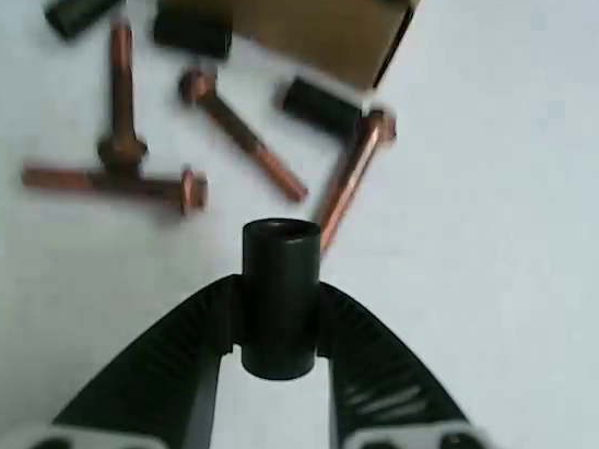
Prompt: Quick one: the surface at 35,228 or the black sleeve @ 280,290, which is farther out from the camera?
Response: the surface at 35,228

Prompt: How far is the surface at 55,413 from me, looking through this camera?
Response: 0.175 m

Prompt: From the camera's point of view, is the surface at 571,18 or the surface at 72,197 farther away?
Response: the surface at 571,18

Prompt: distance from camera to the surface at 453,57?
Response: 0.263 m

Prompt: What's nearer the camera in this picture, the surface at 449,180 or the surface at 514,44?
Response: the surface at 449,180

